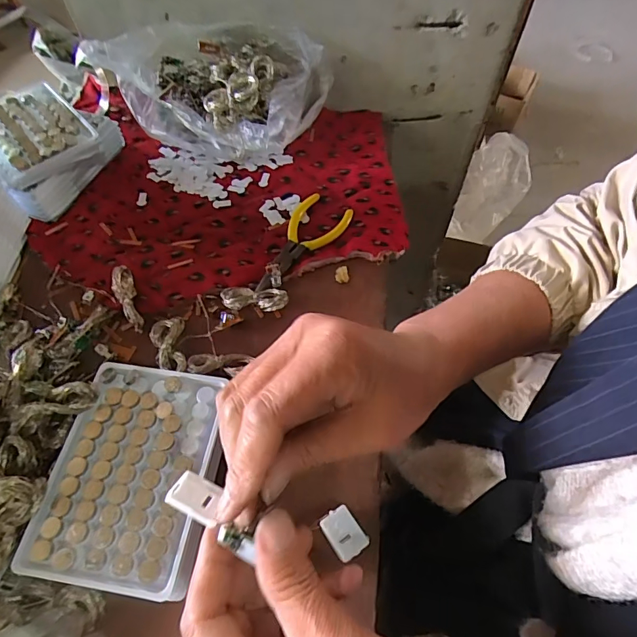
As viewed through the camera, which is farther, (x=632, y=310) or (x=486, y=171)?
(x=486, y=171)

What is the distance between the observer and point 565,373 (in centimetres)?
24.4

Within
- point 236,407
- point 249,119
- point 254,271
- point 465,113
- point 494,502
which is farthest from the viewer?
point 465,113

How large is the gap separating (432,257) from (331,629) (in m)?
0.624

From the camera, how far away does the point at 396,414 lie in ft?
0.703

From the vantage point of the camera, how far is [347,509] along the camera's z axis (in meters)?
0.274

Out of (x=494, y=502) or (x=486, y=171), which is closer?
(x=494, y=502)

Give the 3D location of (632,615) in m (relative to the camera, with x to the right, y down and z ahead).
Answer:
(0.134, 0.127, 0.187)

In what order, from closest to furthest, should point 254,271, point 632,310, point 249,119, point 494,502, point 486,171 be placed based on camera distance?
1. point 632,310
2. point 494,502
3. point 254,271
4. point 249,119
5. point 486,171

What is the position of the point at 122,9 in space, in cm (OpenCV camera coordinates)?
(-18.6, -29.3, 41.4)

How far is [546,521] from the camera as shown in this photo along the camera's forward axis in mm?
241

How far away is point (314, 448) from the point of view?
20.6 centimetres

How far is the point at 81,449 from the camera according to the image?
273mm

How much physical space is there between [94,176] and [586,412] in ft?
1.541

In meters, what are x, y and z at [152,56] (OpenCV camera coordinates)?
(-0.156, -0.246, 0.410)

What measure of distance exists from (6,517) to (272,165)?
0.360 m

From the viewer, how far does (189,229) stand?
40.2 centimetres

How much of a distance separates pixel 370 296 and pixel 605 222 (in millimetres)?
177

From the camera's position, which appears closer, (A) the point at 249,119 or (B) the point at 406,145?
(A) the point at 249,119

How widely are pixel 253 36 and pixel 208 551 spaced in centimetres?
44.1

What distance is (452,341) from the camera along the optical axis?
0.853ft

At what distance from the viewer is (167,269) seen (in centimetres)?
37.5

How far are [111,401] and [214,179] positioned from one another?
0.244m
